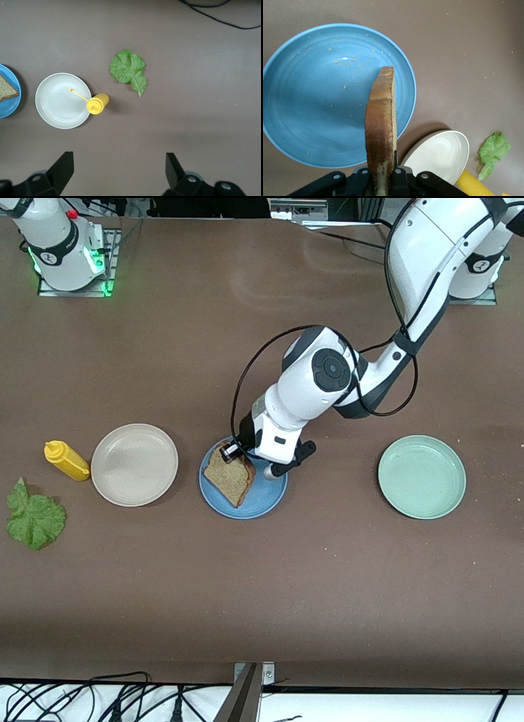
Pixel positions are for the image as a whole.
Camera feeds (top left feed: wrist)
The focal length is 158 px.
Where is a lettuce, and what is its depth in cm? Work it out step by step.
Location: (128, 69)
Opposite edges: (113, 57), (147, 82)
Size in pixels = sqrt((147 - 113)^2 + (82 - 57)^2) = 42 px
Real size: about 14.6 cm
Distance = focal length * real size / size in pixels = 158 * 14.6 / 42 = 54.9 cm
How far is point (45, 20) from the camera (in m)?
0.537
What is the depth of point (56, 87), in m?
0.561
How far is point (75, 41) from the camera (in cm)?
54.8
